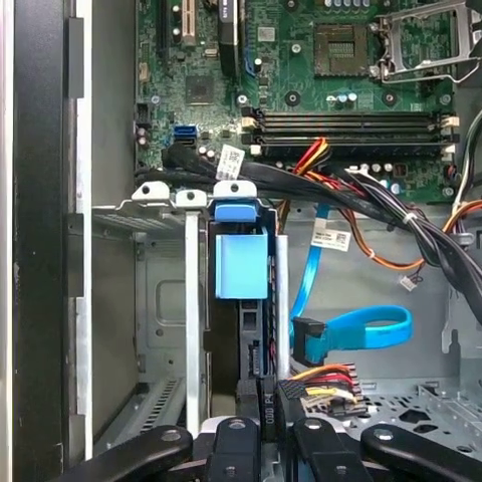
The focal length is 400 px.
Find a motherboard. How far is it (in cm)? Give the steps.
Position in the image: (261, 77)
Endpoints: (137, 101), (453, 101)
Size in the image = 453 − 137 = 316 px
Physical size ≈ 24.3 cm
Distance from the camera = focal length × physical size ÷ size in the image = 400 × 24.3 ÷ 316 = 30.8 cm
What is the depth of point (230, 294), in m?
0.162
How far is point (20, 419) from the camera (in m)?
0.144
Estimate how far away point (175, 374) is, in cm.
31.4
